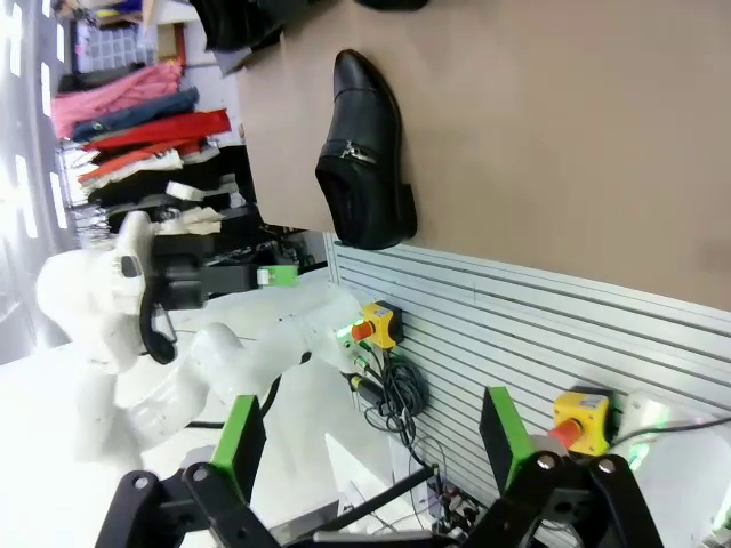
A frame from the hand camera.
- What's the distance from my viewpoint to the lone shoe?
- 478 millimeters
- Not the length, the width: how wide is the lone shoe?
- 105 millimeters
